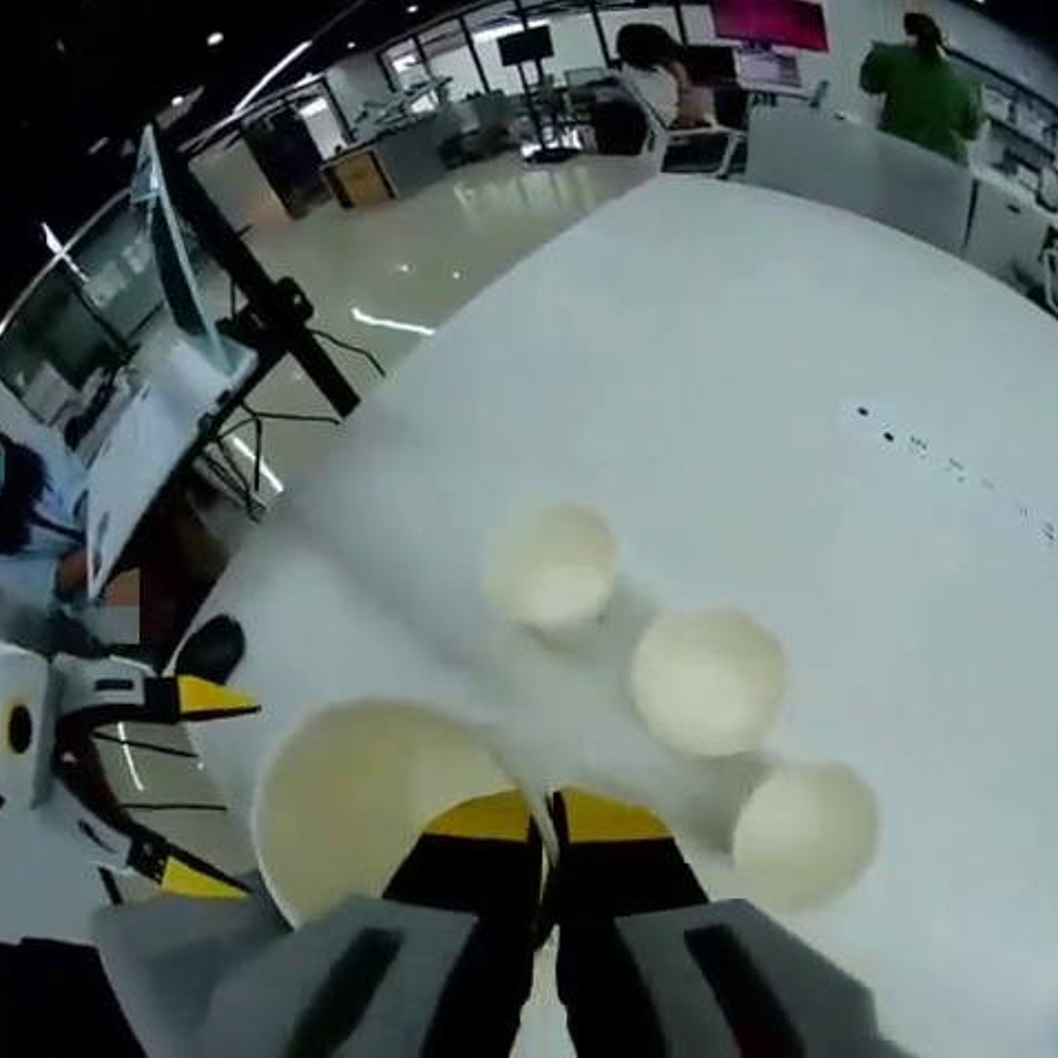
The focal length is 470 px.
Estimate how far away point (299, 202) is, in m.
3.444
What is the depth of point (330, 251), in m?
2.812
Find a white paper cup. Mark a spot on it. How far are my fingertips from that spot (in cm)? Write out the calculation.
Where the fingertips would meet: at (584, 754), depth: about 12.8 cm
White paper cup: at (550, 572), depth: about 24.0 cm
Ahead = object depth - fingertip depth = 24.0 - 12.8 = 11.2 cm
Right of the fingertips: about -0.9 cm
Down from the fingertips: about -5.2 cm
Distance = sqrt(ahead^2 + right^2 + down^2) = sqrt(11.2^2 + (-0.9)^2 + (-5.2)^2) = 12.4 cm
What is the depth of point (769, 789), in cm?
16.5
